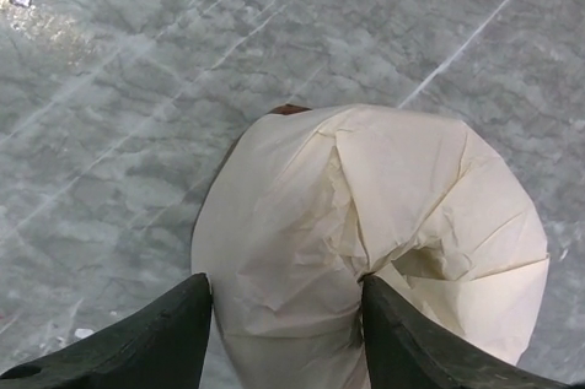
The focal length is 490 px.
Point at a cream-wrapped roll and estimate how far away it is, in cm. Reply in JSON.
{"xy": [332, 196], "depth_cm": 12.8}
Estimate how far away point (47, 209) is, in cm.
20.5
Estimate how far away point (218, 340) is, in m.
0.244
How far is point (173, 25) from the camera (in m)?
0.207
